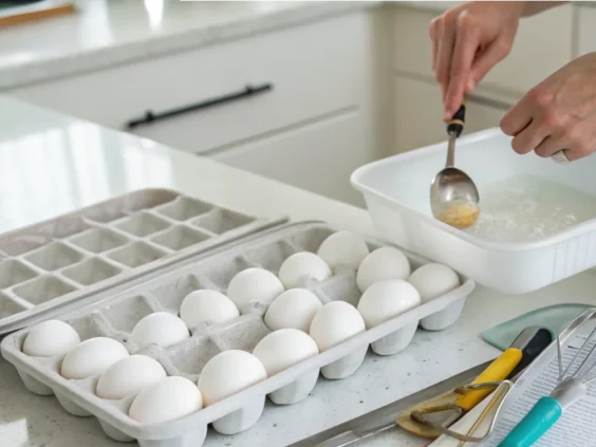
Depth reading at the stainless steel whisk at (579, 374), in millimeters? A rough figure will do. Reply in plain English.
That's 1072 millimetres.
how far between the stainless steel whisk at (579, 374) and the long metal knife at (383, 414)
(Unit: millimeters) A rough figure will do. Reply in plain English.
Close to 144 millimetres.
Depth reading at the cardboard egg carton at (220, 340), in millimeters? A rough figure will do. Reply in plain English.
1098 millimetres or so.
The cardboard egg carton at (220, 340) to the book page at (592, 426), how far, in millimeters? A rough figure will do. Reply in plain English.
~277 millimetres
Is it more than 2000 millimetres from the camera to the book page at (592, 426)? (yes/no)
no
What is the depth value of the white rectangular baking dish at (551, 256), in millimeters? A rough figure will do. Reply in plain English.
It's roughly 1145 millimetres from the lens.
